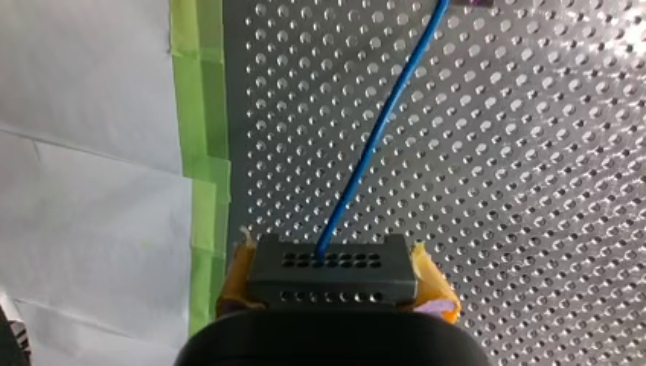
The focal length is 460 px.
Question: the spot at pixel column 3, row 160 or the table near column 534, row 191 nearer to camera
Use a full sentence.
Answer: Looking at the spot at pixel column 3, row 160 and the table near column 534, row 191, what sits nearer the lens is the table near column 534, row 191.

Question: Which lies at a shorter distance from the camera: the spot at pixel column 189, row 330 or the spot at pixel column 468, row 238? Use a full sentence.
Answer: In this photo, of the spot at pixel column 189, row 330 and the spot at pixel column 468, row 238, the one closer to the camera is the spot at pixel column 468, row 238.

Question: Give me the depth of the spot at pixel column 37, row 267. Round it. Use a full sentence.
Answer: The camera is separated from the spot at pixel column 37, row 267 by 59 cm.

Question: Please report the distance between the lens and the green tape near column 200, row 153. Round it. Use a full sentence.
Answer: In camera coordinates, the green tape near column 200, row 153 has a depth of 45 cm.

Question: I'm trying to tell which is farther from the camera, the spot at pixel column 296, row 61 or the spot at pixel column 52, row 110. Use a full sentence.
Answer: Seen from the camera, of the spot at pixel column 296, row 61 and the spot at pixel column 52, row 110 the further one is the spot at pixel column 52, row 110.

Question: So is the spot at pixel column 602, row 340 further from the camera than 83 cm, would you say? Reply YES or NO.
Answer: NO

